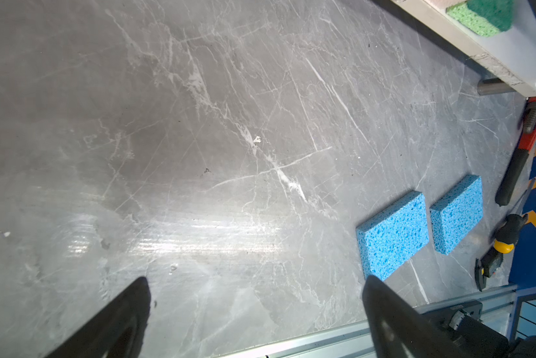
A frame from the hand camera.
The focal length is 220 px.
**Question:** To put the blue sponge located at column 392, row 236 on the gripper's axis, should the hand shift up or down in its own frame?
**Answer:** down

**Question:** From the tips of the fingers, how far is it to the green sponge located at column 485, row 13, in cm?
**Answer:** 29.7 centimetres

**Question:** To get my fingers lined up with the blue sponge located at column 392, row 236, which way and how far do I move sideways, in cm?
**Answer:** right by 17.2 centimetres

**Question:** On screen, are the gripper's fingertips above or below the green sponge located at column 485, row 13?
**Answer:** below

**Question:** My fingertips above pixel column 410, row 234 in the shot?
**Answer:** no

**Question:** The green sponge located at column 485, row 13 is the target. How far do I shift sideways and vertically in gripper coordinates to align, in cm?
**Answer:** right by 21.0 centimetres; up by 11.3 centimetres

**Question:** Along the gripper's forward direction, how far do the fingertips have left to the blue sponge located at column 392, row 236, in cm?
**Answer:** 14.9 centimetres

